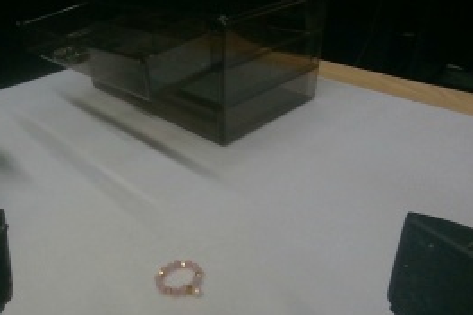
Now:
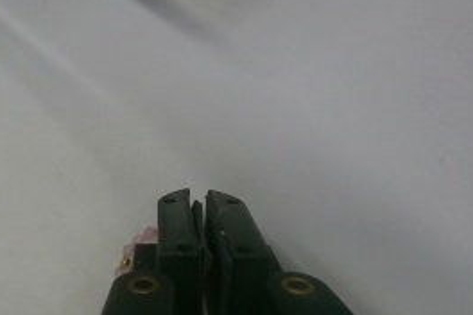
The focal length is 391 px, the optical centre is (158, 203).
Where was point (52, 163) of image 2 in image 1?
[125, 232]
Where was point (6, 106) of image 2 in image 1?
[100, 207]
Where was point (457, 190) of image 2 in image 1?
[342, 242]
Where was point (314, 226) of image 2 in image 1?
[265, 258]
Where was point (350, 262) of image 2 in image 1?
[283, 273]
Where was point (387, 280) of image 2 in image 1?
[303, 281]
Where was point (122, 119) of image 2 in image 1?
[164, 213]
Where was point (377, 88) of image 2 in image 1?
[302, 198]
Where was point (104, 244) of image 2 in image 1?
[154, 267]
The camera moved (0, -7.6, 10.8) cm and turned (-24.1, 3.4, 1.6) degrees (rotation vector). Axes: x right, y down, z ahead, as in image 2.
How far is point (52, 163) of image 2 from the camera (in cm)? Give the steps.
Same point in image 1: (125, 232)
Lens distortion: small
With the camera's turn undone = (125, 232) rotated by (24.1, -3.4, -1.6) degrees = (97, 63)
Disparity in y = 63 − 163 = -100 px
Pixels from centre = 63 − 203 = -140 px
Depth = (focal length × move down − pixels from centre × move ahead) / disparity = (391 × (-7.6) − (-140) × 10.8) / (-100) = (-2971.6 − (-1512)) / (-100) = -1459.6 / (-100) = 14.6 cm
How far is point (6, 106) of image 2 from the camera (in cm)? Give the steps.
Same point in image 1: (100, 207)
Lens distortion: small
With the camera's turn undone = (100, 207) rotated by (24.1, -3.4, -1.6) degrees = (67, 34)
Disparity in y = 34 − 106 = -72 px
Pixels from centre = 34 − 203 = -169 px
Depth = (focal length × move down − pixels from centre × move ahead) / disparity = (391 × (-7.6) − (-169) × 10.8) / (-72) = (-2971.6 − (-1825.2)) / (-72) = -1146.4 / (-72) = 15.9 cm
